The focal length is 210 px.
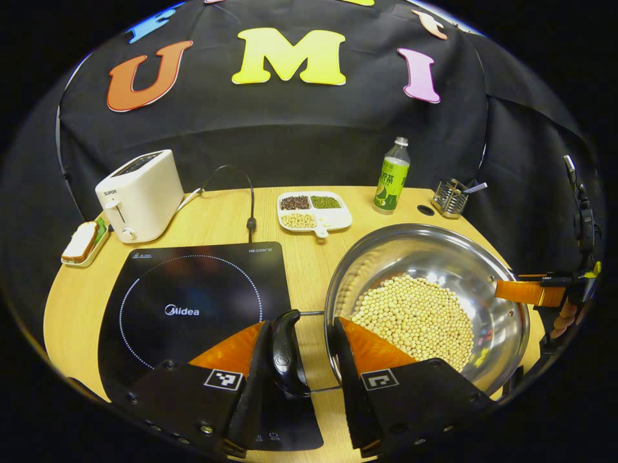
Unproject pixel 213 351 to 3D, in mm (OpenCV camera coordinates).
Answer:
(-54, 76, 88)

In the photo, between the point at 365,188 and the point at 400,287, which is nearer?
the point at 400,287

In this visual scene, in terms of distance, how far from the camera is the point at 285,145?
56.7 centimetres

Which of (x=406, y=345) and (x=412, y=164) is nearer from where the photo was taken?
(x=406, y=345)

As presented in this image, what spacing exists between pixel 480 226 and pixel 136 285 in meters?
1.19

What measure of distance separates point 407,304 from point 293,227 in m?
0.24

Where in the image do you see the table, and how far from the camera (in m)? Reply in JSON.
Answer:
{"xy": [309, 270], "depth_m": 0.303}

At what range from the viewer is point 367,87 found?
18.70 inches

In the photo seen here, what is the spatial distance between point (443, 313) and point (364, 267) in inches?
5.22

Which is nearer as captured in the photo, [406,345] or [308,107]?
[406,345]

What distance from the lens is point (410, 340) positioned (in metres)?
0.17

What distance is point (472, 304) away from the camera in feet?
0.67

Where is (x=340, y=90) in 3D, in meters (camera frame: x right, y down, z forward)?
(0.098, -0.489, 0.482)

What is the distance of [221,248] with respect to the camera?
0.29 meters

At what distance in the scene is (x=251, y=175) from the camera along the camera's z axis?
0.60 meters

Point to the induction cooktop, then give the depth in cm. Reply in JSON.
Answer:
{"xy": [187, 308], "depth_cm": 19.5}

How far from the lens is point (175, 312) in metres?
0.19

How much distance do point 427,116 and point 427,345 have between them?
29.71 inches

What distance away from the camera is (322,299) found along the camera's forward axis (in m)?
0.26
